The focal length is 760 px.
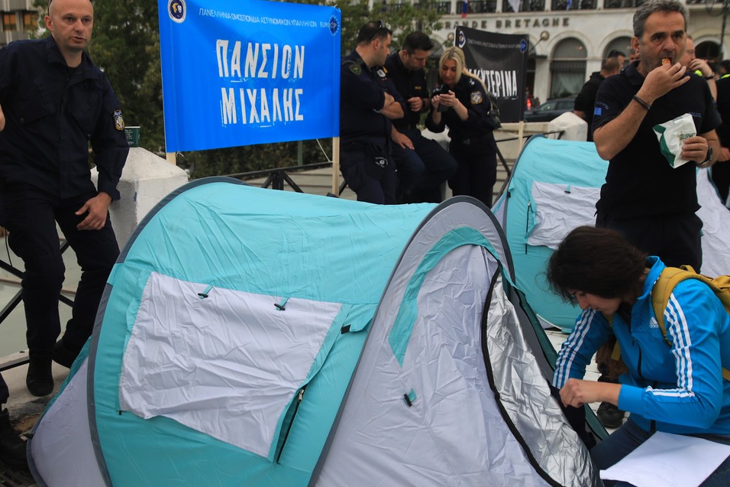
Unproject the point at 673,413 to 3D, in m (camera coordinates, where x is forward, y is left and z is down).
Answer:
(2.35, -0.94, 0.52)

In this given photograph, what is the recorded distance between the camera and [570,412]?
3121 millimetres

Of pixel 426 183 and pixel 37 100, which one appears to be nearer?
pixel 37 100

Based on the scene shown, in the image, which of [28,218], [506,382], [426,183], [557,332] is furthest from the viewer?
[426,183]

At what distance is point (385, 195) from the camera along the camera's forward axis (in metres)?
5.78

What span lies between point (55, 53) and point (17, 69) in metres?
0.19

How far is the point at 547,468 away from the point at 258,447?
3.45 ft

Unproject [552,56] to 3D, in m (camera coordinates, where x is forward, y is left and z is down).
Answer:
(35.88, -8.52, -8.51)

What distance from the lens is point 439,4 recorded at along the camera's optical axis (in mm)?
34979

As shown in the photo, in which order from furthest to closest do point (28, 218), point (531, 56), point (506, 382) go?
point (531, 56) > point (28, 218) > point (506, 382)

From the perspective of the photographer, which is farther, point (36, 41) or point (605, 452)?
point (36, 41)

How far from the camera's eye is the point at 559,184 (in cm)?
529

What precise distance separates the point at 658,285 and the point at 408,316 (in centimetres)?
80

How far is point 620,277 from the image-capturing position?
2408 mm

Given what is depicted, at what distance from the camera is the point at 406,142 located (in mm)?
6183

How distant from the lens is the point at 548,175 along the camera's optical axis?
5.36m

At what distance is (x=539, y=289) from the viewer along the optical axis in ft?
17.8

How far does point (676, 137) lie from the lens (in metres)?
3.27

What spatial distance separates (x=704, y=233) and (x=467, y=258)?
3068 mm

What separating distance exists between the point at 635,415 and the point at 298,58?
10.8 ft

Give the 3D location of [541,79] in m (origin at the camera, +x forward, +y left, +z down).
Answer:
(36.11, -8.11, -7.49)

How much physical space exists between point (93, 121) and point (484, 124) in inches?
137

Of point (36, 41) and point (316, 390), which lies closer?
point (316, 390)
